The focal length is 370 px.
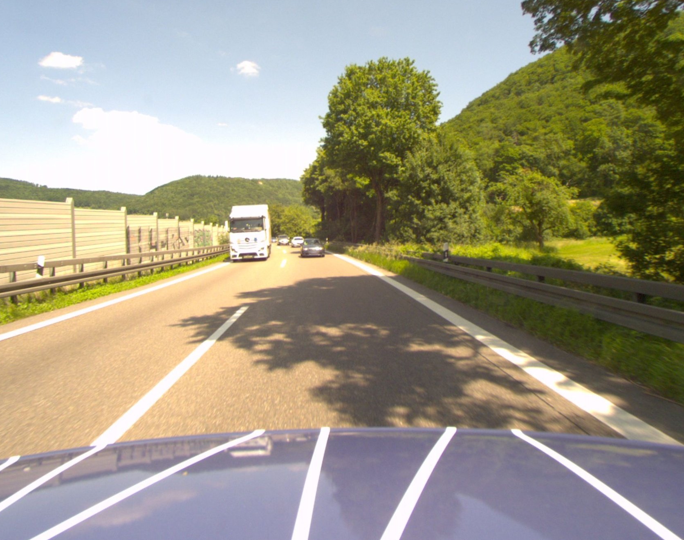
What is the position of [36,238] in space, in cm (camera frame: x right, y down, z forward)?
(-973, -100, 1133)

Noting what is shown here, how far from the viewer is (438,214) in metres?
24.8

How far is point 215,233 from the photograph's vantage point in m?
38.2

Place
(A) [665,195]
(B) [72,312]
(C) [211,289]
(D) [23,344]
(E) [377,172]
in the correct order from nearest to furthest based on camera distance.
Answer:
1. (D) [23,344]
2. (A) [665,195]
3. (B) [72,312]
4. (C) [211,289]
5. (E) [377,172]

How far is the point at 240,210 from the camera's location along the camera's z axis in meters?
26.4

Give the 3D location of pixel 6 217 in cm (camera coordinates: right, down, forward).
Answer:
(-966, -151, 1017)

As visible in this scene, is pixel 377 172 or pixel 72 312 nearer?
pixel 72 312

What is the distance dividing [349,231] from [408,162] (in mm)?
24639

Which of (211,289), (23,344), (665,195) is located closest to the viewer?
(23,344)

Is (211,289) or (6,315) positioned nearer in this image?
(6,315)

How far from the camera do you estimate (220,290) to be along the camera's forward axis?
1261 cm

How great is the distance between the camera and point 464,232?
2489 cm

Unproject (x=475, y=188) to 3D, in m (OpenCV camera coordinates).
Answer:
(9.52, -5.92, 26.82)

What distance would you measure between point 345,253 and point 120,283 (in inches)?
733

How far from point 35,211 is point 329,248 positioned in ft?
98.3

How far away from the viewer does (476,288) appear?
8.45m

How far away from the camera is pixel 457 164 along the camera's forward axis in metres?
26.4

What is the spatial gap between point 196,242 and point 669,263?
1119 inches

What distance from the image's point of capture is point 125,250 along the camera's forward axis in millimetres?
17042

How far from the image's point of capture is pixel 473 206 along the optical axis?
2804 cm

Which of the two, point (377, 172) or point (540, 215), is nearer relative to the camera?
point (377, 172)

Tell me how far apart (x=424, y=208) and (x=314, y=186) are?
1323 inches

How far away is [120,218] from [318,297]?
472 inches
